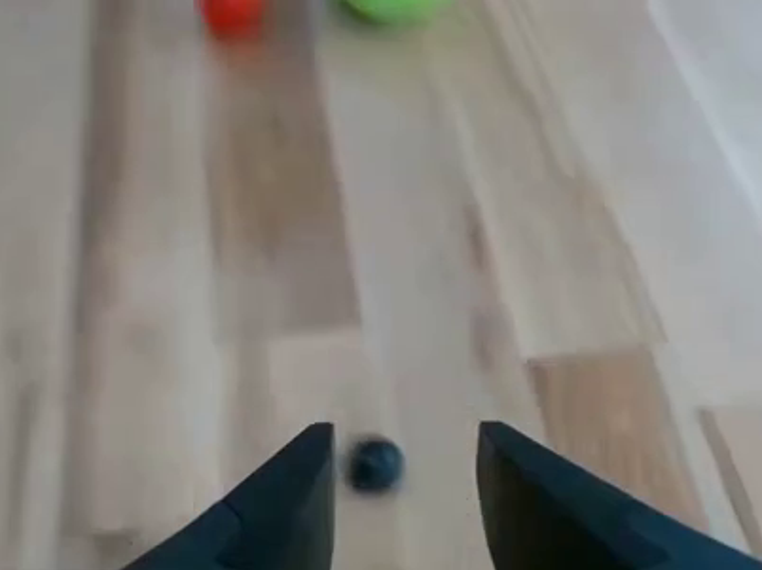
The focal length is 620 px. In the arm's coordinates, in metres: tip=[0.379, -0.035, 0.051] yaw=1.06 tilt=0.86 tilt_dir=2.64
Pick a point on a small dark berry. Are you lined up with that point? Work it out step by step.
Small dark berry: pixel (374, 464)
Going straight down, the gripper lands at: (401, 524)
Gap right in the image ≈ -0.007 m
Gap up in the image ≈ 0.013 m
Image right, in the arm's axes = (cos(yaw), sin(yaw)) = (cos(1.06), sin(1.06)) = (0.489, 0.872)
Image up, in the arm's axes = (-sin(yaw), cos(yaw)) = (-0.872, 0.489)
Move = gap right × image right + gap up × image up = -0.007 × (0.489, 0.872) + 0.013 × (-0.872, 0.489) = (-0.015, 0.000) m
Goal = tip + move = (0.379, -0.035) + (-0.015, 0.000) = (0.364, -0.035) m
Distance to move = √((-0.015)² + 0.000²) = 0.015 m
Lined up (within 0.02 m)? 0.015 < 0.02, so yes
